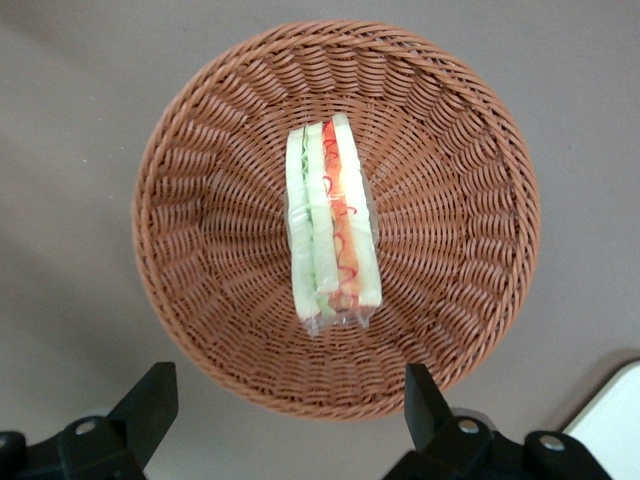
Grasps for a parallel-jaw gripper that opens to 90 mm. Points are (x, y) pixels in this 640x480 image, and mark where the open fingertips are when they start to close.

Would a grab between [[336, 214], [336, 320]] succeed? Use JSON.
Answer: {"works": false, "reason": "slips"}

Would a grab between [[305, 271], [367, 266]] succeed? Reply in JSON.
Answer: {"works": false, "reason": "too_narrow"}

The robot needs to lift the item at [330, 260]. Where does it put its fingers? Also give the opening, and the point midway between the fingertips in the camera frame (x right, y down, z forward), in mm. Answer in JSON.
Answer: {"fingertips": [[264, 261], [403, 232]], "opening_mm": 84, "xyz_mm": [6, 1, 230]}

